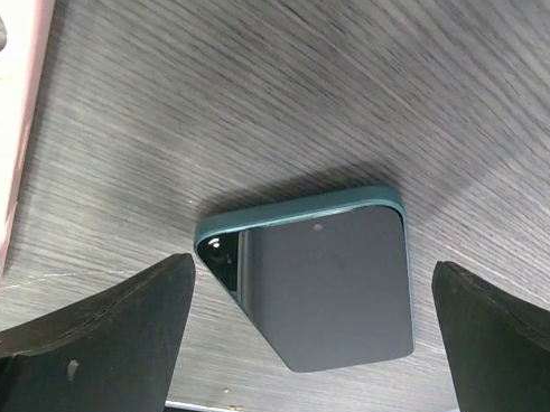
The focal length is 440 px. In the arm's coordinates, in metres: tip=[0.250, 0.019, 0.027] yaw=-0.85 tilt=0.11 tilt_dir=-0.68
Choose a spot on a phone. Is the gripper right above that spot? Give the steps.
Phone: at (313, 267)
Going straight down, the gripper lands at: (308, 248)
Offset right in the picture ≈ 0.002 m
Offset up in the picture ≈ -0.013 m
Picture right, in the arm's axes = (cos(yaw), sin(yaw)) = (cos(-0.85), sin(-0.85)) = (0.660, -0.751)
Picture up, in the arm's axes = (-sin(yaw), cos(yaw)) = (0.751, 0.660)
Move = offset right × picture right + offset up × picture up = 0.002 × (0.660, -0.751) + (-0.013) × (0.751, 0.660) = (-0.008, -0.010) m
New position = tip + move = (0.250, 0.019) + (-0.008, -0.010) = (0.242, 0.009) m
Distance to move = √((-0.008)² + (-0.010)²) = 0.013 m
Lined up (within 0.02 m)? 0.013 < 0.02, so yes
